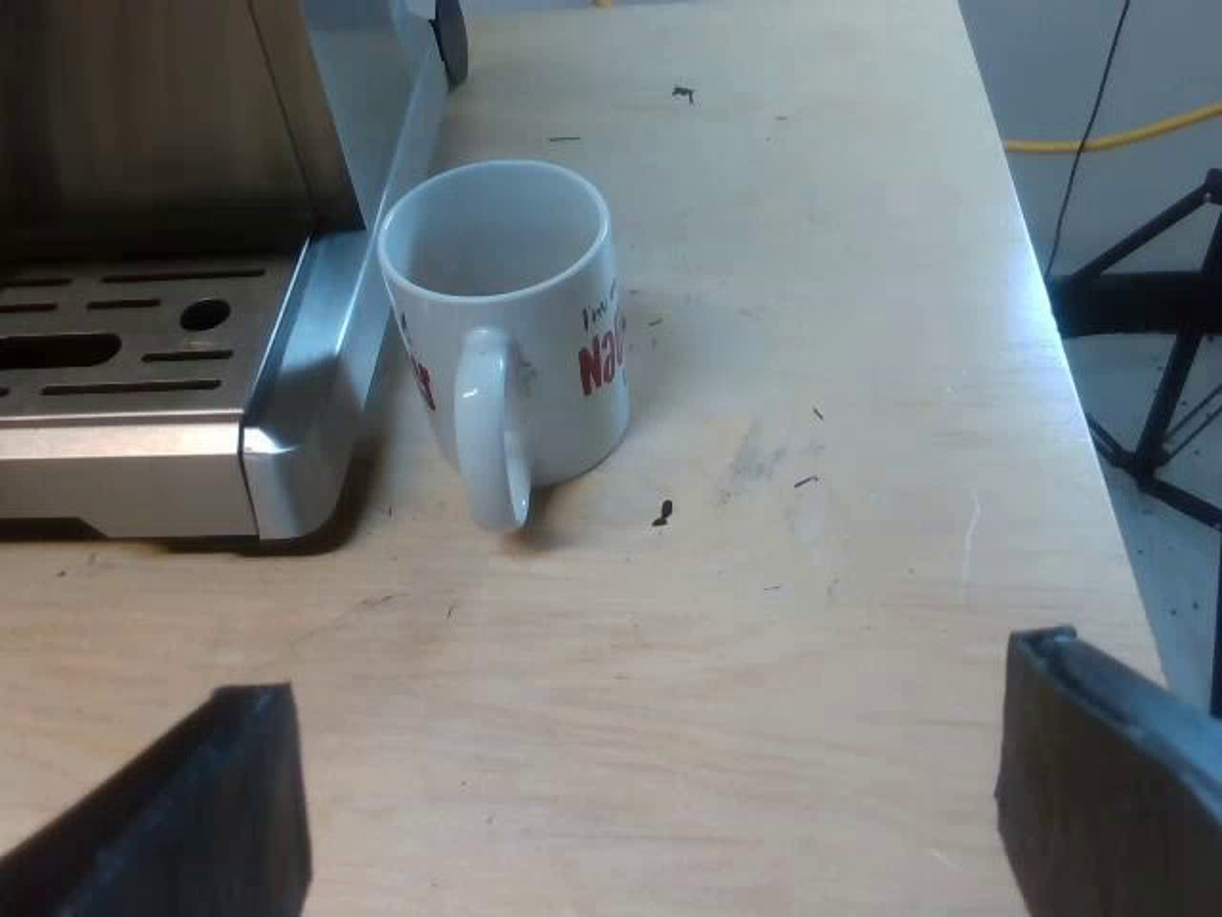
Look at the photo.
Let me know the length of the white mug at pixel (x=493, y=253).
roughly 12.2 centimeters
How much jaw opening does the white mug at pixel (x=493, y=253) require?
roughly 7.7 centimeters
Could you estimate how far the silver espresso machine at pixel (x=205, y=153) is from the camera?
roughly 46.1 centimeters
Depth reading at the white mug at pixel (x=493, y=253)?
roughly 45.2 centimeters
